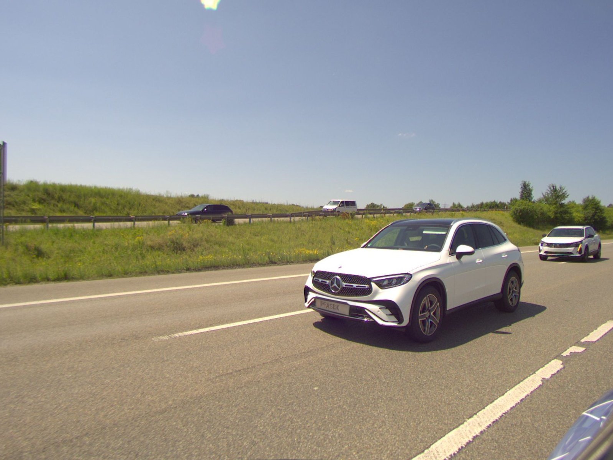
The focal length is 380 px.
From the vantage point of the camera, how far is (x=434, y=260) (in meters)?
5.35

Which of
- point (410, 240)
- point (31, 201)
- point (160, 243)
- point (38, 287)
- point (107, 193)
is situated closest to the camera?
point (410, 240)

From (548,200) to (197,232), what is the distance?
72466 millimetres

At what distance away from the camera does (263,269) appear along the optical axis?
44.2 ft

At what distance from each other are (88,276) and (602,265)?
18579 millimetres

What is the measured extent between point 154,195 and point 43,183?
29.7 ft

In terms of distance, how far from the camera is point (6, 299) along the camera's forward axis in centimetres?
749

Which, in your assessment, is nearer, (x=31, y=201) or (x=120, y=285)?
(x=120, y=285)

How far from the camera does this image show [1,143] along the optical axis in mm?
14000

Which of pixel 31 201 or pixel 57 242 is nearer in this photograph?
pixel 57 242

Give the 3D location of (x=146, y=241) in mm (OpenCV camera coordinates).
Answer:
(-7464, 516, 17439)

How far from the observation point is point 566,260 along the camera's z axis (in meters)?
18.1

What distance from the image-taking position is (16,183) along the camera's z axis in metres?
28.0

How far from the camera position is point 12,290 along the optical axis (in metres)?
8.58

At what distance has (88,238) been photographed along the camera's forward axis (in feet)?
55.3

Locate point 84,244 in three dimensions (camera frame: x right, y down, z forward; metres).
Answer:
(-9.60, 0.61, 16.02)

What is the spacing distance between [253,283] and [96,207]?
2495 centimetres

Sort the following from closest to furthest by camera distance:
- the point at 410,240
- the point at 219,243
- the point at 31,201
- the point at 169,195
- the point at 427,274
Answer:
the point at 427,274 < the point at 410,240 < the point at 219,243 < the point at 31,201 < the point at 169,195

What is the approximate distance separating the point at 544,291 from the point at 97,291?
10411mm

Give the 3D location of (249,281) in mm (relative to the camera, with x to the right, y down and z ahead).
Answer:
(-1540, 1354, 10239)

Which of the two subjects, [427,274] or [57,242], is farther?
[57,242]

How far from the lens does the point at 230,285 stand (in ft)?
31.9

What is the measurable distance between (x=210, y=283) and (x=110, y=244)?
889 centimetres
